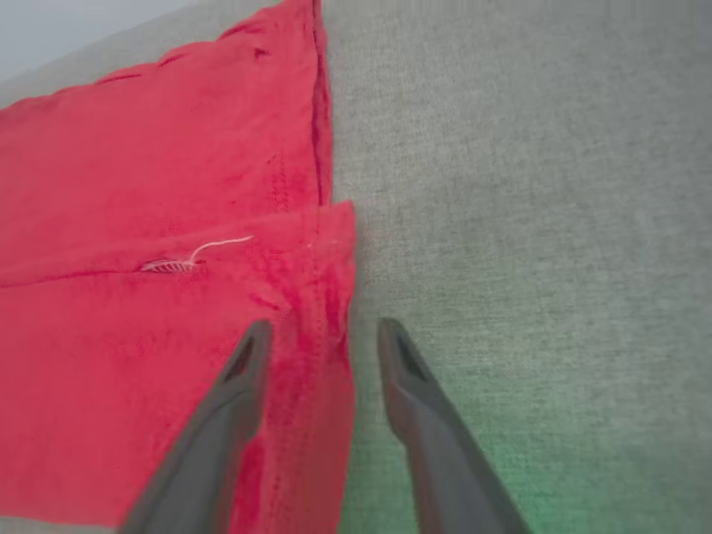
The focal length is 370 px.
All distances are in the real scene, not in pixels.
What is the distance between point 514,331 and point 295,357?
7.0cm

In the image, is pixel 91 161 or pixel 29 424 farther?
pixel 91 161

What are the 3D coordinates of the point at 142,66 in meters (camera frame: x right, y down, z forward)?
(-0.120, -0.114, 0.191)

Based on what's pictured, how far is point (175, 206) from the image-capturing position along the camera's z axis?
15.1 cm

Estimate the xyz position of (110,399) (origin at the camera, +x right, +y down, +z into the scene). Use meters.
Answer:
(-0.090, 0.049, 0.124)

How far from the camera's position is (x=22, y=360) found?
137mm

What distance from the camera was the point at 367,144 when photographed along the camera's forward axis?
0.160 metres

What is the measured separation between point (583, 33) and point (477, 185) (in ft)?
0.307

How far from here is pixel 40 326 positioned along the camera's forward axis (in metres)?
0.140

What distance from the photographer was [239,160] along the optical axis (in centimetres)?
15.4

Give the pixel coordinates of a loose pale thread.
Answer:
(225, 242)

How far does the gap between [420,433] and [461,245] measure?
76 mm

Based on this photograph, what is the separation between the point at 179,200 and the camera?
0.152m

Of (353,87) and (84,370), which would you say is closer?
(84,370)

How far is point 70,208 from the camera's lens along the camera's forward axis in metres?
0.162

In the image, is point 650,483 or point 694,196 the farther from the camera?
point 694,196

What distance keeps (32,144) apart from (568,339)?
275mm

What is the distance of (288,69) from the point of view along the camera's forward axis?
172mm
